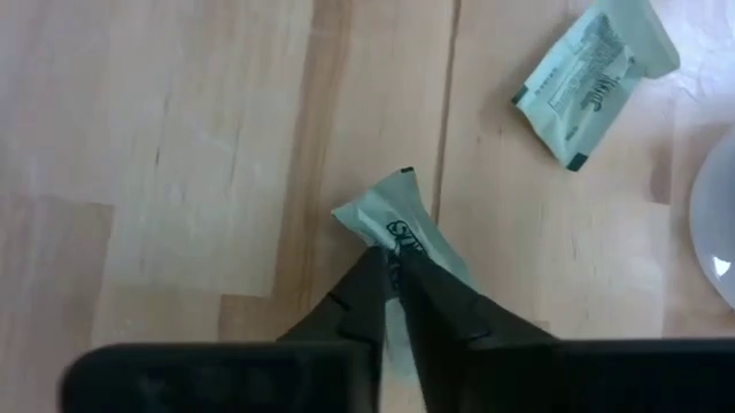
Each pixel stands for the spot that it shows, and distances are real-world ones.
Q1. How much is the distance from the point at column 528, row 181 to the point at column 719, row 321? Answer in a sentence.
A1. It comes to 8.4 centimeters.

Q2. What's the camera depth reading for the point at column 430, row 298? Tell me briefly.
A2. 7.6 centimeters or so.

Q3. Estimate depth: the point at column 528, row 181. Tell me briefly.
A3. About 11.4 centimeters from the camera.

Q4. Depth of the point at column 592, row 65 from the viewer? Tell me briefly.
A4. Maybe 11.5 centimeters.

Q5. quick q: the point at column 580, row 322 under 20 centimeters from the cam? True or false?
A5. True.

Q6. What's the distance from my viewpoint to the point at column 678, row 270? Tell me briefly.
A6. Close to 12.3 centimeters.

